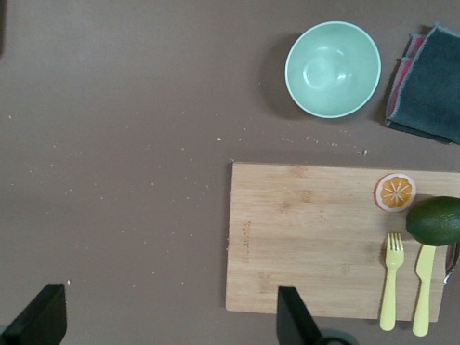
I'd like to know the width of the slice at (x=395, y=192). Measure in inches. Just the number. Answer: 2.3
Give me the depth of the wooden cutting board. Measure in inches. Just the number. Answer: 21.0
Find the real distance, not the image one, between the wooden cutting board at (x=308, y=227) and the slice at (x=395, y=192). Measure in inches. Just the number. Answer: 5.2
